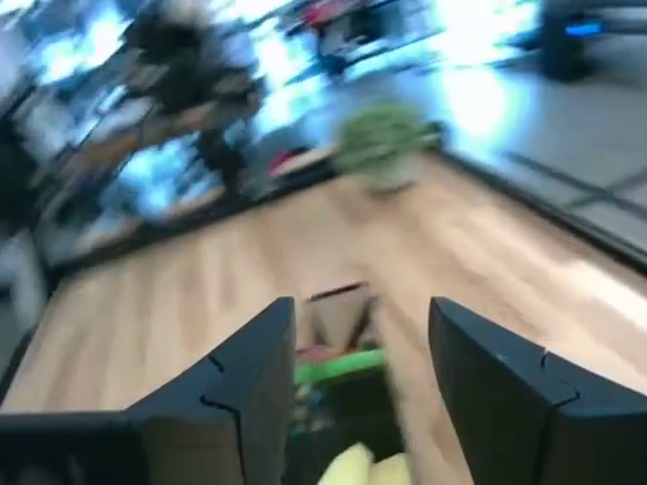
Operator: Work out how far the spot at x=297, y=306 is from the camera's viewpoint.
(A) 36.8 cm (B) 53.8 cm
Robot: B
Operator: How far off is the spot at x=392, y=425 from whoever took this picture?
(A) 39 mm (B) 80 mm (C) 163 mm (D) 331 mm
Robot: D
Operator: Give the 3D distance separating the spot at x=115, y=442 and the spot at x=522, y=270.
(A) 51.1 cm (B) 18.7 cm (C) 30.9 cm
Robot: A
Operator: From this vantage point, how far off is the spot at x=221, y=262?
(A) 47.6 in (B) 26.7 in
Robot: B
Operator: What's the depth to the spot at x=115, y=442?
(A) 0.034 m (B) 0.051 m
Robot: A
